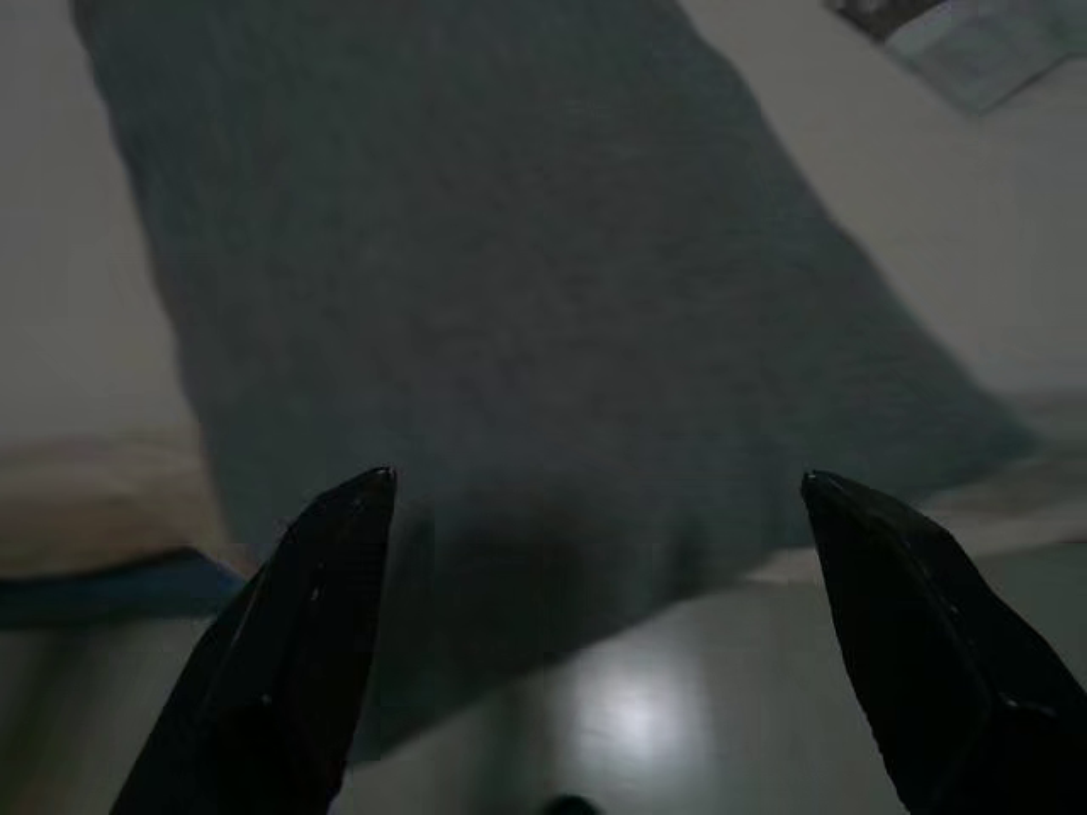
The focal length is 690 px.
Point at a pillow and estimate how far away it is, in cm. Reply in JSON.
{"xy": [508, 287], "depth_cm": 20.8}
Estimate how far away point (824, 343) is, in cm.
22.0
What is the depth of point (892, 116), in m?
0.419
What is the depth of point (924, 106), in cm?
42.4
